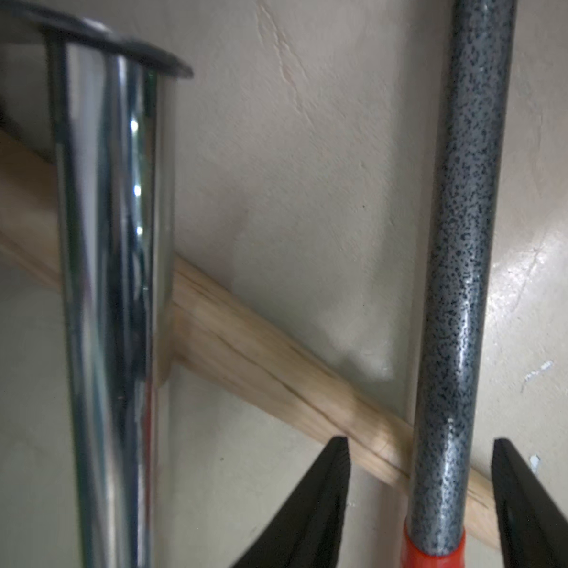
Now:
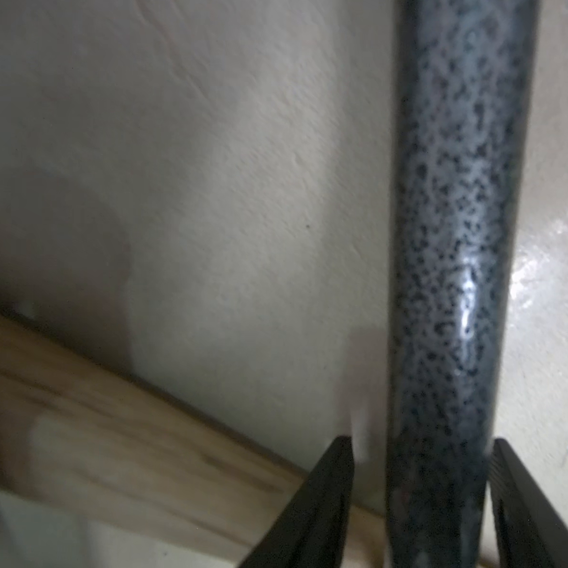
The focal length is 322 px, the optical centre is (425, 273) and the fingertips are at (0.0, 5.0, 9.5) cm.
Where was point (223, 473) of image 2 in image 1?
[303, 359]
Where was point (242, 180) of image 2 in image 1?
[327, 174]
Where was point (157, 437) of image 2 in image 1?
[259, 331]
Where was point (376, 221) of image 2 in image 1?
[406, 205]
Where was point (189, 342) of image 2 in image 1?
[274, 279]
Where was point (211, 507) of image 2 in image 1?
[296, 377]
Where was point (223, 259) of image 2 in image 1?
[306, 224]
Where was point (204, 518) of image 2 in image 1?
[292, 385]
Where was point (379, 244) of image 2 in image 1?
[406, 220]
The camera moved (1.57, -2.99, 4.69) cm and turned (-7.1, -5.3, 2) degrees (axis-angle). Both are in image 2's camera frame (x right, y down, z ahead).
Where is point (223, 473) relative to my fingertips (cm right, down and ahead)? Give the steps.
Same point in image 1: (303, 359)
Lens distortion: small
Corrected for the turn = (303, 359) rotated by (7.1, 5.3, -2) degrees = (341, 319)
Disparity in y = 319 - 473 = -154 px
Pixels from centre = 319 - 273 = 46 px
Depth = (focal length · move down - pixels from centre · move ahead) / disparity = (322 · (-2.99) - 46 · 4.69) / (-154) = (-962.78 - 215.74) / (-154) = -1178.52 / (-154) = 7.7 cm
Right of the camera ≈ -4.8 cm
Down from the camera ≈ 4.5 cm
From the fingertips = (right, down, depth) - fingertips = (-4.8, 4.5, 7.7) - (0.0, 5.0, 9.5) = (-4.8, -0.5, -1.8) cm
Between the fingers? maybe
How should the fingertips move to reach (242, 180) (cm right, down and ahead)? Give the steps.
Same point in image 1: (327, 174)
Lens distortion: small
Corrected for the turn = (327, 174) rotated by (7.1, 5.3, -2) degrees = (351, 135)
Disparity in x = 351 - 242 = 109 px
Pixels from centre = 351 - 425 = -74 px
Depth = (focal length · move right - pixels from centre · move ahead) / disparity = (322 · 1.57 - (-74) · 4.69) / 109 = (505.54 - (-347.06)) / 109 = 852.6 / 109 = 7.8 cm
Right of the camera ≈ -4.4 cm
Down from the camera ≈ -2.1 cm
From the fingertips = (right, down, depth) - fingertips = (-4.4, -2.1, 7.8) - (0.0, 5.0, 9.5) = (-4.4, -7.1, -1.7) cm
Between the fingers? no
